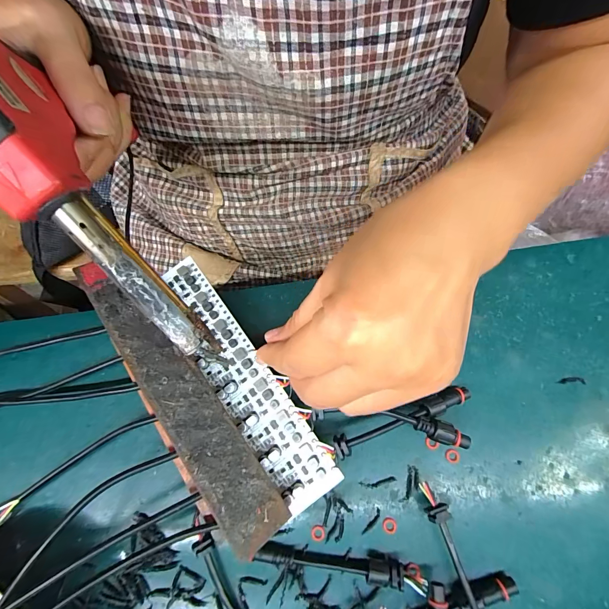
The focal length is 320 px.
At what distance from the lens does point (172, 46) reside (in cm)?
18.3

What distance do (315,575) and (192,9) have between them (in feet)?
1.04

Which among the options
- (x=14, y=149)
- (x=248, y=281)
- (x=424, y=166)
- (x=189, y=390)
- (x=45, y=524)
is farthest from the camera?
(x=248, y=281)

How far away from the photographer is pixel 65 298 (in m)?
0.53

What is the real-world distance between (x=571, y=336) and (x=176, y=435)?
0.867 ft

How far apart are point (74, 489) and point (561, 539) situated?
308 millimetres

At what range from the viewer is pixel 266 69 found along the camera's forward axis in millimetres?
178

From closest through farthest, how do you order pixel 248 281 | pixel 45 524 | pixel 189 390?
pixel 189 390 → pixel 45 524 → pixel 248 281

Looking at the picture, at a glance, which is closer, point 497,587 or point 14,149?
point 14,149

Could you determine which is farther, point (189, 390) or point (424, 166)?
point (424, 166)

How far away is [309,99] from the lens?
0.19 meters

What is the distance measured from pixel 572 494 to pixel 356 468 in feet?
0.44

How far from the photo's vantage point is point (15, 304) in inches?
23.85

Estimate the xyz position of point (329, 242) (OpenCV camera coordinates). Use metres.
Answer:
(0.025, -0.061, 0.312)

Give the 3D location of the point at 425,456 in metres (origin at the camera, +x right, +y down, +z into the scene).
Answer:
(0.078, 0.099, 0.205)

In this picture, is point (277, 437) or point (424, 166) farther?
point (424, 166)

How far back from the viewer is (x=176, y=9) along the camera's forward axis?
0.542 feet

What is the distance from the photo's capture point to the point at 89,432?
0.715ft

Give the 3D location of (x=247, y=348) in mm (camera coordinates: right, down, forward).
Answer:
(-37, 28, 206)

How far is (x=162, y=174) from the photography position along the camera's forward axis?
0.30 m

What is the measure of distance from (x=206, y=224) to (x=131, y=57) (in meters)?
0.13

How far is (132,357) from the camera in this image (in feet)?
0.59

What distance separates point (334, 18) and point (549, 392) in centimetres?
25.9
